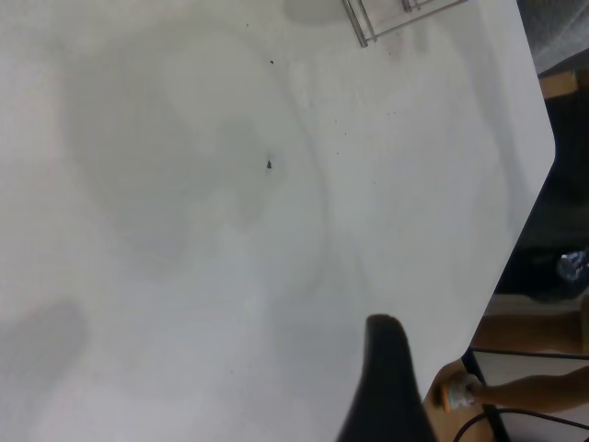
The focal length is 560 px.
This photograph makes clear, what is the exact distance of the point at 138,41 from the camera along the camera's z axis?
0.277 m

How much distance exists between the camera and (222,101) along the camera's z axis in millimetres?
315

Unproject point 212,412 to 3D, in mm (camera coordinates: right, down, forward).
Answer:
(-46, 96, 295)

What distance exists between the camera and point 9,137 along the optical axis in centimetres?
22.8

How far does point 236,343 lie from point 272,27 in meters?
0.193

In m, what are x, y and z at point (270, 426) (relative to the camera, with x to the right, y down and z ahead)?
(-0.018, 0.115, 0.326)

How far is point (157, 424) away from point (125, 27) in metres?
0.191

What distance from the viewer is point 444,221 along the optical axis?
50.6 centimetres

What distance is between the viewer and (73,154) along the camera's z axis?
0.812 feet

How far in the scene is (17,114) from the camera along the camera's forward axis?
23.1cm

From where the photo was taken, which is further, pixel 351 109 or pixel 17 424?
pixel 351 109

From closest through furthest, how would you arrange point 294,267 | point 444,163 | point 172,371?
point 172,371 < point 294,267 < point 444,163

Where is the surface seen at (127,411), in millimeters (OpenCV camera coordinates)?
(-79, 84, 259)

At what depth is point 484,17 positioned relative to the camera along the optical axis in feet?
1.991

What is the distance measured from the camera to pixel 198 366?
29.0cm

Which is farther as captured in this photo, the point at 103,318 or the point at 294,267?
the point at 294,267

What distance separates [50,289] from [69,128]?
0.070m

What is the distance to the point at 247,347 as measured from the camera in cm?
31.6

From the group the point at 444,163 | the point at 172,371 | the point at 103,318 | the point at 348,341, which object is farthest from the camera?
the point at 444,163

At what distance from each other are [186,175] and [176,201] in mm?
15

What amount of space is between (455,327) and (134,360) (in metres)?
0.326

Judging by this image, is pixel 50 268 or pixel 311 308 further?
pixel 311 308

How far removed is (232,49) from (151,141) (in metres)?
0.082
